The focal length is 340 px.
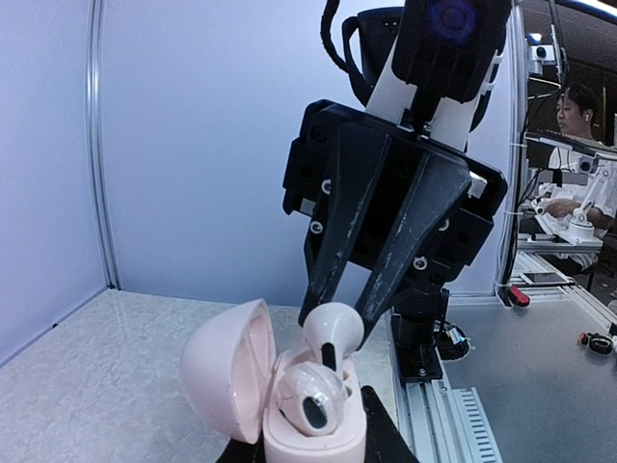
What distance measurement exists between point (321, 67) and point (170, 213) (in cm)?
49.4

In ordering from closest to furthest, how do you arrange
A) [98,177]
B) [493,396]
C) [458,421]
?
[458,421] → [493,396] → [98,177]

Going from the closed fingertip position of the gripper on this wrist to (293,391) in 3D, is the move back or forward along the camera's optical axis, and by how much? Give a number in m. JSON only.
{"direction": "back", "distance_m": 0.034}

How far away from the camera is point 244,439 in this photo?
0.058m

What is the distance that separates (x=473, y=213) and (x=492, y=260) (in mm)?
688

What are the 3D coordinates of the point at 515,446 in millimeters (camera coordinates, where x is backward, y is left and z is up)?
(-323, -266, -276)

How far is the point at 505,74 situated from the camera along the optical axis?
60.7 centimetres

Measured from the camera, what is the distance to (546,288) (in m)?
0.742

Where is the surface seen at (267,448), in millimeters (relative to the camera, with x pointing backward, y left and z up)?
(-60, 9, -44)

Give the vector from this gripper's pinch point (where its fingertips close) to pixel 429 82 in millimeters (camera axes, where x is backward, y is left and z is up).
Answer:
(-18, -43, 106)

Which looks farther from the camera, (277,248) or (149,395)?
(277,248)

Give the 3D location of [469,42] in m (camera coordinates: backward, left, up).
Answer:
(-0.092, -0.053, 0.063)

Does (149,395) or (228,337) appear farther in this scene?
(149,395)

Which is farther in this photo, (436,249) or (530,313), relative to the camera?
(530,313)

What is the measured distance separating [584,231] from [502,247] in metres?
0.675

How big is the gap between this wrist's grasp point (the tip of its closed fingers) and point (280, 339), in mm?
538

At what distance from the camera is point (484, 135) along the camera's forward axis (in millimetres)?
652

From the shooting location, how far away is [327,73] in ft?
2.180

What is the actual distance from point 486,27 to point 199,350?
0.123 meters

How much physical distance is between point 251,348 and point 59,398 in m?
0.553

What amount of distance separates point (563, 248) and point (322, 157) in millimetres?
1273

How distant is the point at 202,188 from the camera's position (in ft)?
2.507

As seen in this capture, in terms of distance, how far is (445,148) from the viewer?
140 mm

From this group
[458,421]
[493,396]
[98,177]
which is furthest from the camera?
[98,177]

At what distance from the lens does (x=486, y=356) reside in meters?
0.517

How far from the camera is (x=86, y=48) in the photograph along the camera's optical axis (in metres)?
0.667

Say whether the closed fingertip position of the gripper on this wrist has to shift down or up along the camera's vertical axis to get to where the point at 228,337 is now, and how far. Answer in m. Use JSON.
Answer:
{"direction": "up", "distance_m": 0.028}
